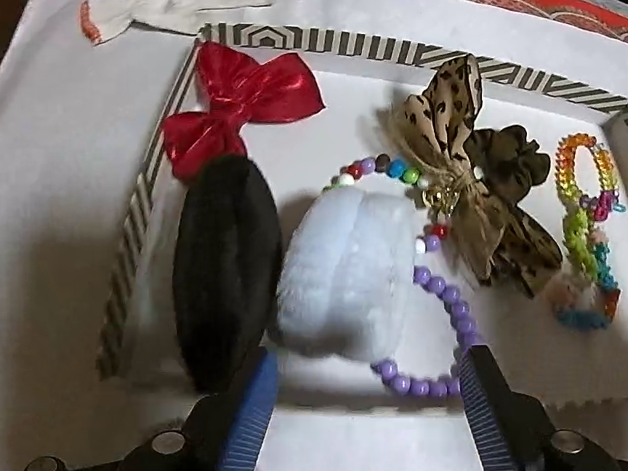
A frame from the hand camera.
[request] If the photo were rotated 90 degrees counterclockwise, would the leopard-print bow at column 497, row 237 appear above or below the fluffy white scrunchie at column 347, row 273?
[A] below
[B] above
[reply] B
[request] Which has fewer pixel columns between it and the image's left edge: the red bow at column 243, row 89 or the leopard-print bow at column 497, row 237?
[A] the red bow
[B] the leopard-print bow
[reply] A
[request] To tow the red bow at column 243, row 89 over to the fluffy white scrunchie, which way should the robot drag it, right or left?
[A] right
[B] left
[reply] A
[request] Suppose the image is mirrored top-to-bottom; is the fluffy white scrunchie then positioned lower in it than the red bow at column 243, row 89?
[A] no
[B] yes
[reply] A
